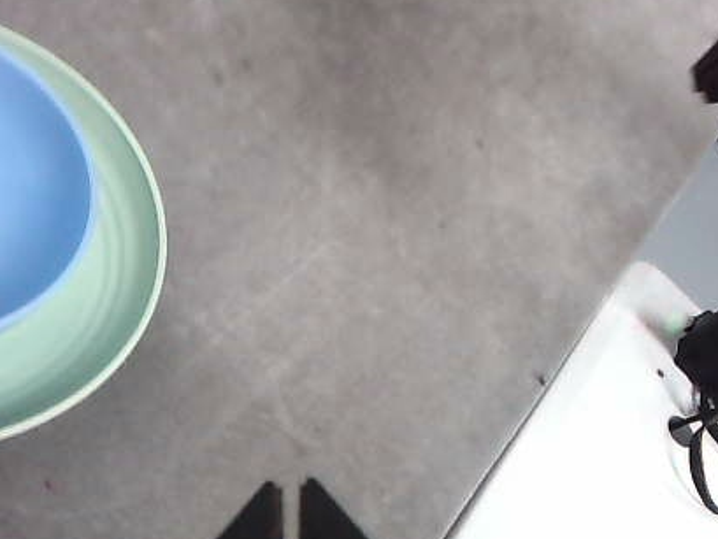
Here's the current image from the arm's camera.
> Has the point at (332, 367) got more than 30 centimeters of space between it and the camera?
Yes.
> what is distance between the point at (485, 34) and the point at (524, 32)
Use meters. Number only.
0.042
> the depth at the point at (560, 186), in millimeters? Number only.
563
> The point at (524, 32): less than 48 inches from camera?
Yes.
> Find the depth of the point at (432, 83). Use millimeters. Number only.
544
